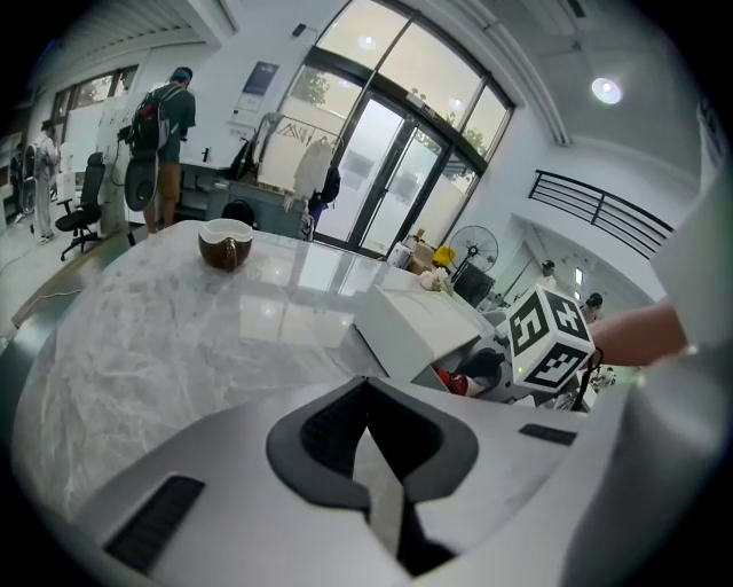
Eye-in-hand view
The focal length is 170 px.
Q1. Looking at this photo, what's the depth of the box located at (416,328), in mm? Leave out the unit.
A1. 211

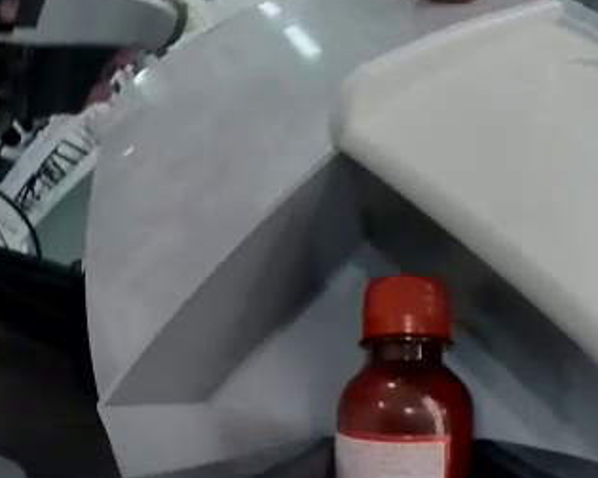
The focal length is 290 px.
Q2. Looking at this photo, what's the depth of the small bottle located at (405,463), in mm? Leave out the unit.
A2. 53

